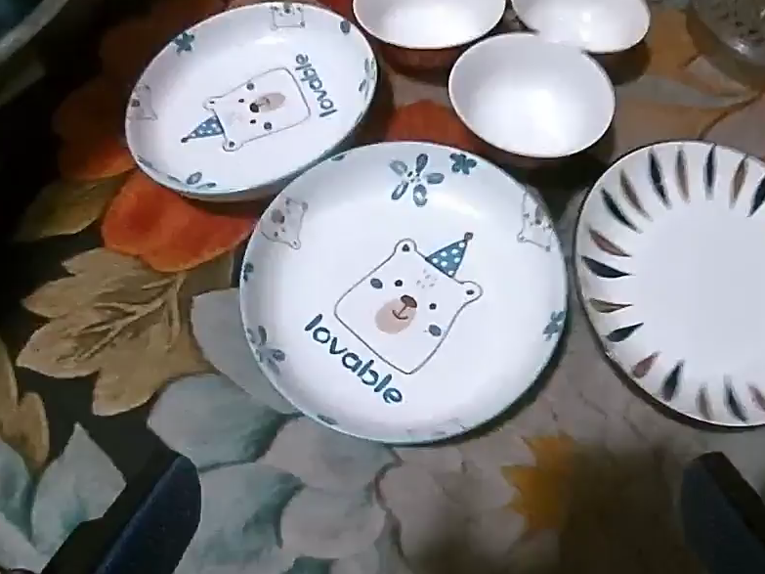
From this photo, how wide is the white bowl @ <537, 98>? 4.4 inches
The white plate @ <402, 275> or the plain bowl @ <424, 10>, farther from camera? the plain bowl
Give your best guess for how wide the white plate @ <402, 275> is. 7.3 inches
